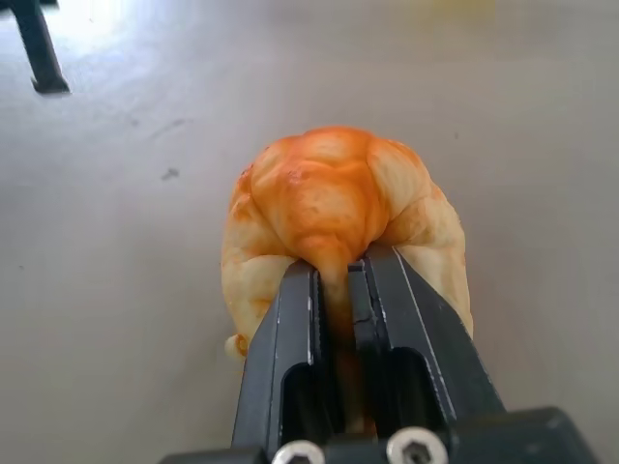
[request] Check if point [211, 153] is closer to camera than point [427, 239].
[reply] No.
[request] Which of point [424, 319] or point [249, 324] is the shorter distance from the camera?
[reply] point [424, 319]
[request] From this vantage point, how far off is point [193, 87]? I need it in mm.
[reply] 210
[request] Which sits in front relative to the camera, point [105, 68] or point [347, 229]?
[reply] point [347, 229]
